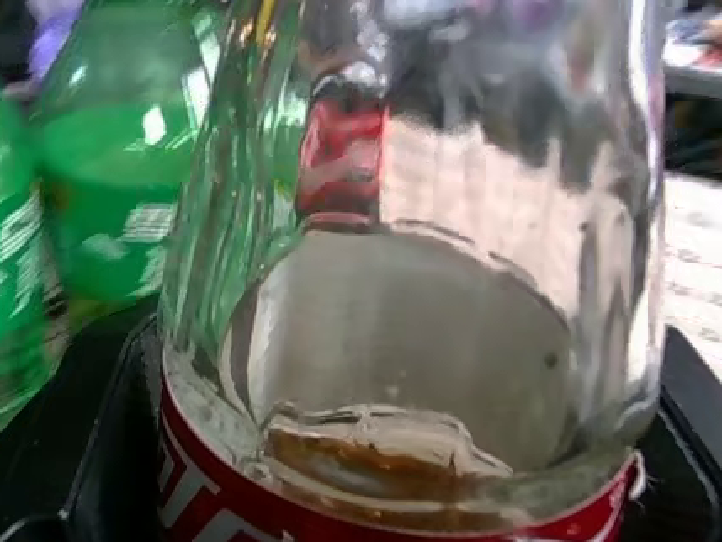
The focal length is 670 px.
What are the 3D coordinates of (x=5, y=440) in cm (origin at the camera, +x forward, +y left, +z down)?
(6.1, 3.4, 1.6)

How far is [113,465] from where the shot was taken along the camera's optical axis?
0.063 meters

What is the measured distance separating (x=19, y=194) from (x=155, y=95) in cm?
3.9

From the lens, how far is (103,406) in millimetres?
64

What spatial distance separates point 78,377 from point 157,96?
0.103 meters

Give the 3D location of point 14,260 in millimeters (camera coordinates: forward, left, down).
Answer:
(140, 76, -2)

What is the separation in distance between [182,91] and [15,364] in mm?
77

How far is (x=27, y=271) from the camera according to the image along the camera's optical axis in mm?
147

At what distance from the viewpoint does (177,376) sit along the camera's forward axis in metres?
0.062

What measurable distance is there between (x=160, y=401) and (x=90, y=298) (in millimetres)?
110

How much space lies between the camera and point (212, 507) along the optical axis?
0.197 feet

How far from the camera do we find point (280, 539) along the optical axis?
57 mm

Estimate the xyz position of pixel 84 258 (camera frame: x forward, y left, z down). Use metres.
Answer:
(0.158, 0.067, -0.003)

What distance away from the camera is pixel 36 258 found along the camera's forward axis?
0.150 m

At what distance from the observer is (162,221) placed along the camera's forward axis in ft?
0.521

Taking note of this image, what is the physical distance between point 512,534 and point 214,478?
0.026 meters

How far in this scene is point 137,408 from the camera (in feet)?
0.226
